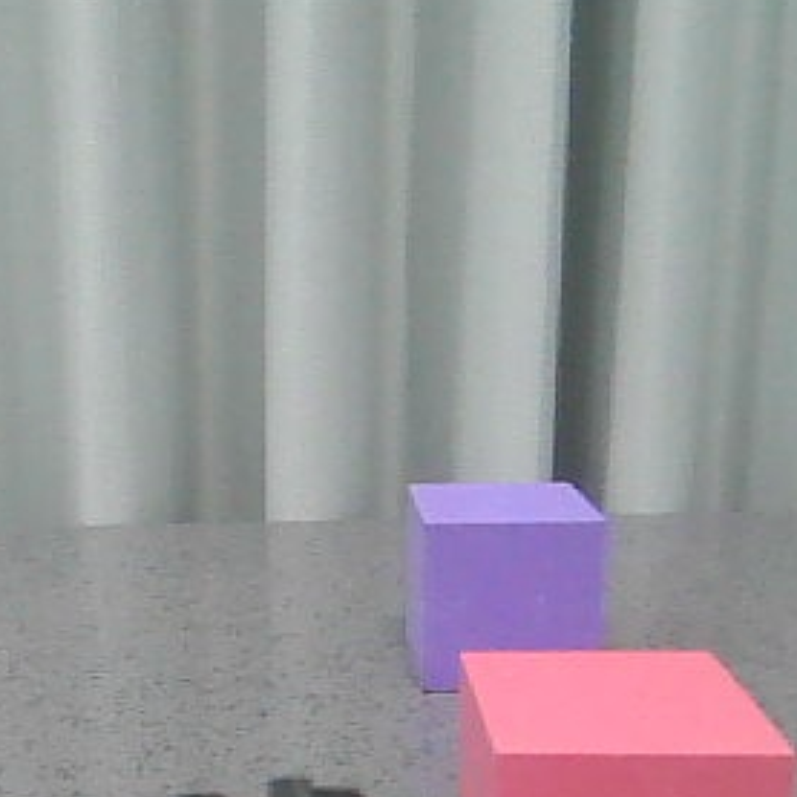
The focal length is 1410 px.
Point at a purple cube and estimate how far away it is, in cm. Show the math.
Location: (504, 556)
Opposite edges: (407, 586), (602, 586)
Apparent size = 602 - 407 = 195 px
Actual size: about 6.6 cm
Depth = focal length * actual size / apparent size = 1410 * 6.6 / 195 = 47.7 cm
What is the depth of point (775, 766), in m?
0.282
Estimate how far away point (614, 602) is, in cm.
57.8
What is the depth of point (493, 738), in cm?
29.2
